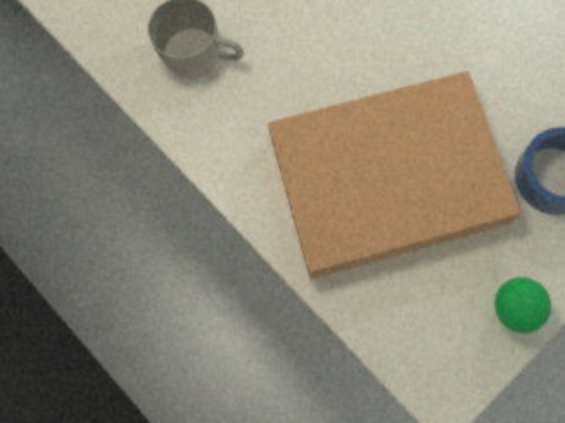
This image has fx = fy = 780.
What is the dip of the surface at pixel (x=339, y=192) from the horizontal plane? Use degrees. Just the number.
0

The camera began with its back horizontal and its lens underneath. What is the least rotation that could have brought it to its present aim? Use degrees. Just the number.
15

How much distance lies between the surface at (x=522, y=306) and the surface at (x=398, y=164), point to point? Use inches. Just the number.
8.3

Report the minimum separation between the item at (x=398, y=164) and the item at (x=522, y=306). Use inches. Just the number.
2.6

